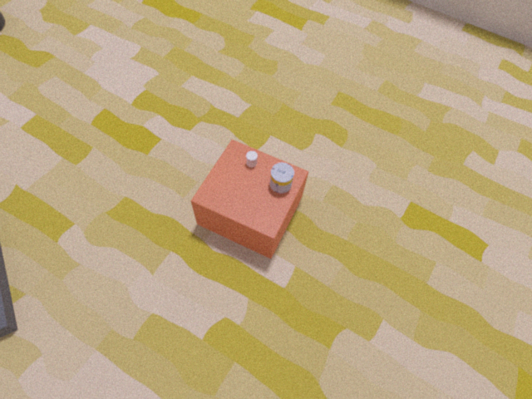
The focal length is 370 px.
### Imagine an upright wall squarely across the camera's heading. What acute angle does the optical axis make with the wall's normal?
61°

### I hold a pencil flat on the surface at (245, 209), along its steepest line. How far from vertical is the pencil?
90°

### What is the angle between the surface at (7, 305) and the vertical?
1°

